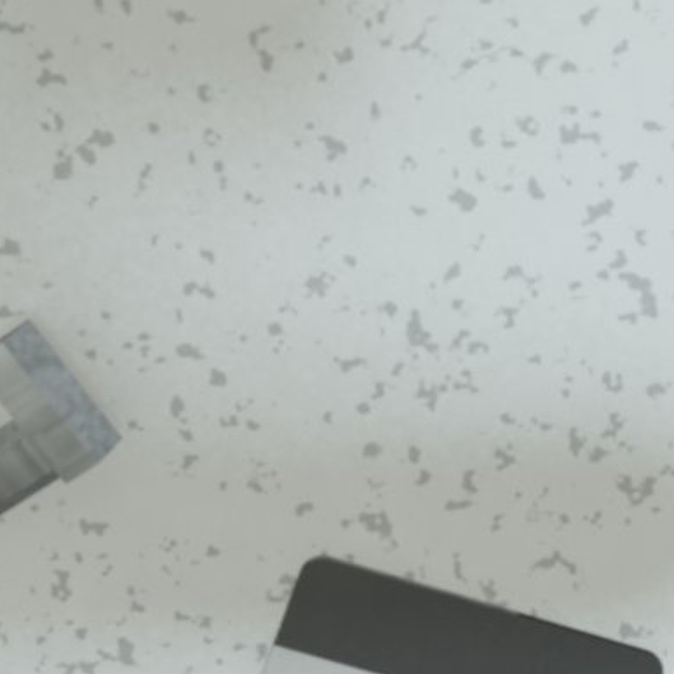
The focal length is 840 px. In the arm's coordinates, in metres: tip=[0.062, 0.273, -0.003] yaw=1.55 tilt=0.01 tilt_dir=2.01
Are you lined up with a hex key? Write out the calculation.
Hex key: at (4, 460)
Where the gripper would land: (357, 540)
Gap right in the image ~ -0.043 m
Gap up in the image ~ 0.017 m
Image right, in the arm's axes = (cos(yaw), sin(yaw)) = (cos(1.55), sin(1.55)) = (0.021, 1.000)
Image up, in the arm's axes = (-sin(yaw), cos(yaw)) = (-1.000, 0.021)
Move = gap right * image right + gap up * image up = -0.043 * (0.021, 1.000) + 0.017 * (-1.000, 0.021) = (-0.018, -0.043) m
Target = tip + move = (0.062, 0.273) + (-0.018, -0.043) = (0.044, 0.230) m
Distance to move = sqrt((-0.018)**2 + (-0.043)**2) = 0.047 m
Lined up (within 0.02 m)? 0.047 >= 0.02, so no
